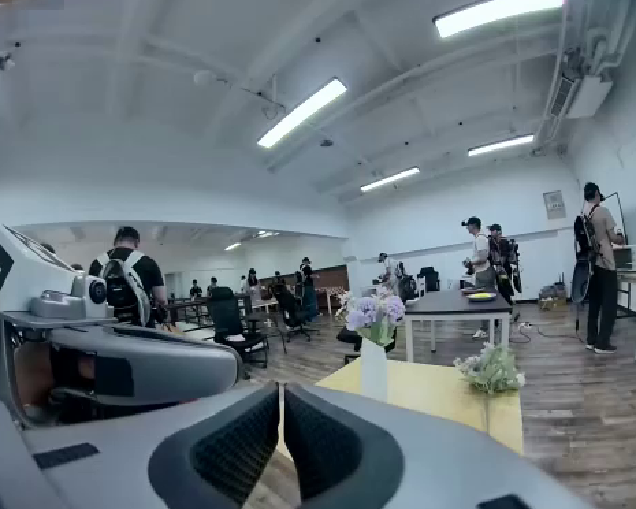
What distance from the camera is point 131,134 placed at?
2.231 m

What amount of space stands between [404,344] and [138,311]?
11.230 feet

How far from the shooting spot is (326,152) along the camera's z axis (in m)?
4.264

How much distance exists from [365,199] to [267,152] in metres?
3.428

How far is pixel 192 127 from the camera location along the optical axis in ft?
9.222

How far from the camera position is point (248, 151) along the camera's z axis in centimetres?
376.2

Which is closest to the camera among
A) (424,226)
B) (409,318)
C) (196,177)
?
(409,318)

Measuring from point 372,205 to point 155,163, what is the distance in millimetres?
5508

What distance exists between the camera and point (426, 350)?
2643 mm

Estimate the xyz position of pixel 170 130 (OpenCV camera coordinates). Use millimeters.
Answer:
(-2358, -2188, 2727)

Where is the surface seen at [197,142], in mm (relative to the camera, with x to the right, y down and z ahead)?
(-2030, -2050, 3105)

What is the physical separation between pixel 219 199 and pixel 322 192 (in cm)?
297.3

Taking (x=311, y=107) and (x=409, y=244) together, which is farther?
(x=409, y=244)

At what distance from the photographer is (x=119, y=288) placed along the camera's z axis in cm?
94.7

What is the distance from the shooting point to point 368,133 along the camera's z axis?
3.839 m

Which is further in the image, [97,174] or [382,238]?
[382,238]

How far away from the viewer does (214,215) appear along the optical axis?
10.423 feet

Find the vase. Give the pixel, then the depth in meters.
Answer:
(374,368), 0.483 meters
